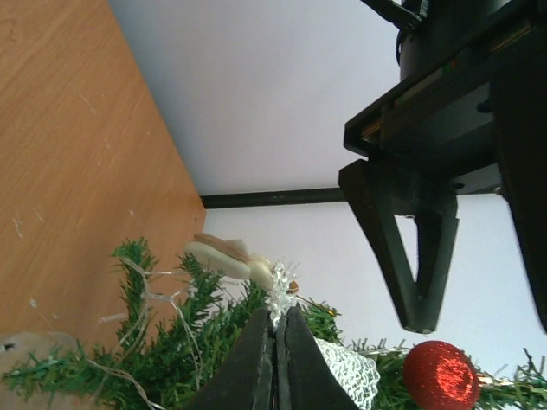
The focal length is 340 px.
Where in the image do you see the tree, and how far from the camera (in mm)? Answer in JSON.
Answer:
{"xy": [153, 371], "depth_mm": 302}

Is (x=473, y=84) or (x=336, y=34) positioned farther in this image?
(x=336, y=34)

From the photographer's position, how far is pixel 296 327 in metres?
0.077

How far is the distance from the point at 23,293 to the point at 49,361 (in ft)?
0.665

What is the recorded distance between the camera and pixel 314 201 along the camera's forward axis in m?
0.916

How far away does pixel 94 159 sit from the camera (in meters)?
0.484

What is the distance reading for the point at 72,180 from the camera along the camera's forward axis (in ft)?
1.439

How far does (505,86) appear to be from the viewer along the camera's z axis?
3.85 inches

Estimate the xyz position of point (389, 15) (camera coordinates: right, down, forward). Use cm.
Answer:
(5.9, -9.7, 17.0)

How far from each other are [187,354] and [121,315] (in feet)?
0.822

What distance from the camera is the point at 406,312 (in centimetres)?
14.0

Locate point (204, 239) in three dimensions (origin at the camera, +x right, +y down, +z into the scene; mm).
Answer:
(-65, 32, 319)

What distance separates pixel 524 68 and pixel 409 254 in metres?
0.748

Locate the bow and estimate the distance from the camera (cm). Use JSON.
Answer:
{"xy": [348, 373], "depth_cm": 11.2}

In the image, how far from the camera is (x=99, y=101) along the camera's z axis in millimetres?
497

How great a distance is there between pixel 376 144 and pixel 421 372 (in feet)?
0.552

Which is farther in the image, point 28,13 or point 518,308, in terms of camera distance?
point 518,308

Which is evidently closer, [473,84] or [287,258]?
[473,84]

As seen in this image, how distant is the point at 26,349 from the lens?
1.020 feet
